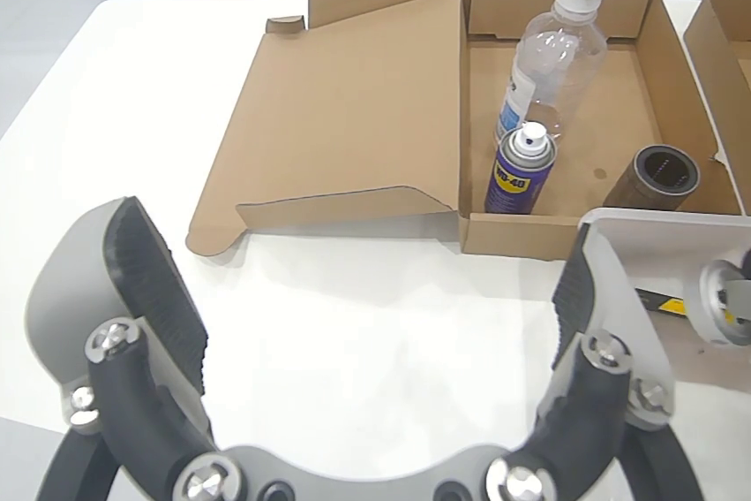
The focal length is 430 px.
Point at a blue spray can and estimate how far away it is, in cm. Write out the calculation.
Location: (527, 150)
Opposite edges: (494, 162), (546, 176)
Size in the image = √((546 − 494)² + (176 − 162)²) = 54 px
Physical size ≈ 4.1 cm
Distance = focal length × physical size / size in the image = 430 × 4.1 / 54 = 32.6 cm
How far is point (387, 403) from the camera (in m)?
0.330
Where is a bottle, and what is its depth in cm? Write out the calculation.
Location: (562, 49)
Opposite edges: (518, 44), (590, 80)
Size in the image = √((590 − 518)² + (80 − 44)²) = 80 px
Physical size ≈ 6.3 cm
Distance = focal length × physical size / size in the image = 430 × 6.3 / 80 = 33.9 cm
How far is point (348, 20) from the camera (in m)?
0.542
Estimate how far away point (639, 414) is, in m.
0.077
